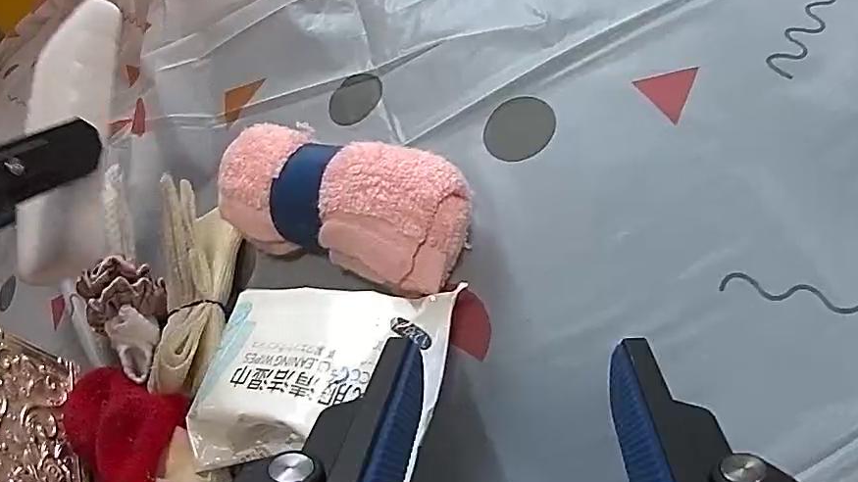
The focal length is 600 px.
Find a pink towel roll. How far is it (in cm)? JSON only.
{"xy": [389, 217], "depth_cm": 20.4}
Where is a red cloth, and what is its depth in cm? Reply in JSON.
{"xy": [123, 425], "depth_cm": 20.2}
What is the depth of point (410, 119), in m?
0.273
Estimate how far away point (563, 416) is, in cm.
18.3
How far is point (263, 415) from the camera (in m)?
0.170
